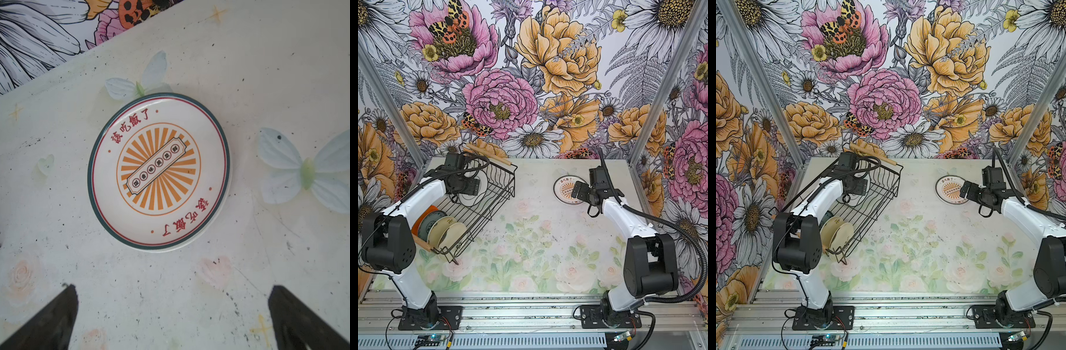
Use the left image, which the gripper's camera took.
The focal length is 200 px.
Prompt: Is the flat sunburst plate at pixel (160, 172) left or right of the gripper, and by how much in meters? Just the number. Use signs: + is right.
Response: -0.014

